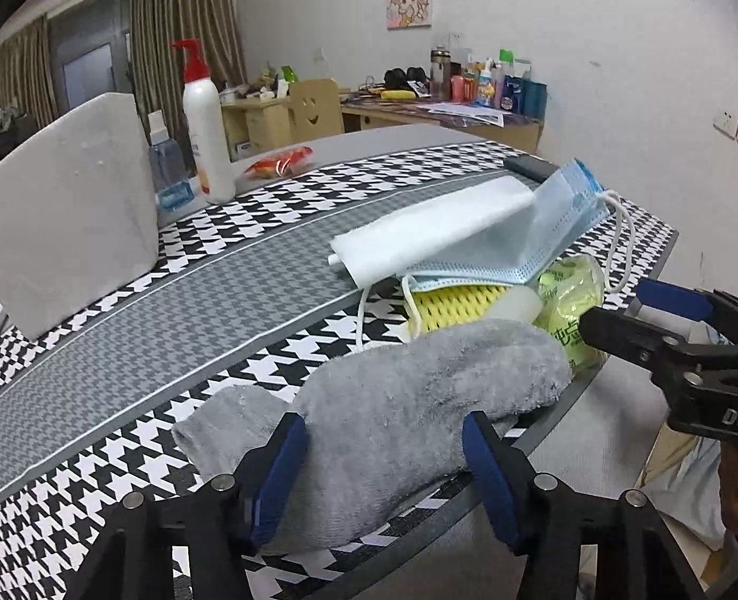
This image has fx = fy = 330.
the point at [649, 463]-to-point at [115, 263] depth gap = 11.2cm
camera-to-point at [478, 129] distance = 73.6cm
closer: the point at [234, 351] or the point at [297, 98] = The point at [234, 351]
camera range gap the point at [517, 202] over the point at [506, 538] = 10.6cm
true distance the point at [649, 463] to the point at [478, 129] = 83.7cm
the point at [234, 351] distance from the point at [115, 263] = 15.8cm
